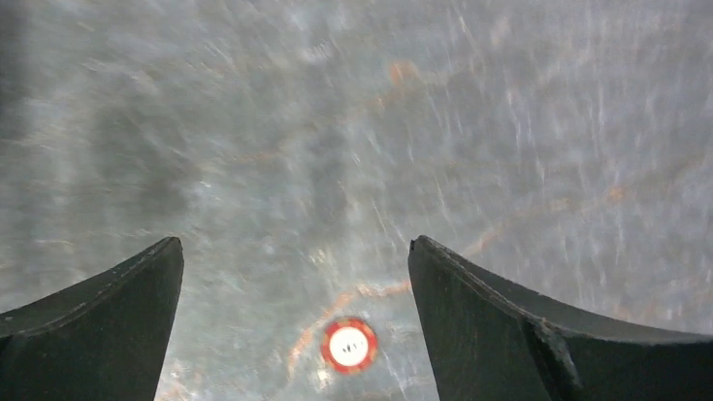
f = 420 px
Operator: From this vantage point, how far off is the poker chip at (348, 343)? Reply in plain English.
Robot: From the lens, the poker chip at (348, 343) is about 295 mm away.
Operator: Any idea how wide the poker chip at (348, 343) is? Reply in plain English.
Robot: Width-wise, the poker chip at (348, 343) comes in at 39 mm.
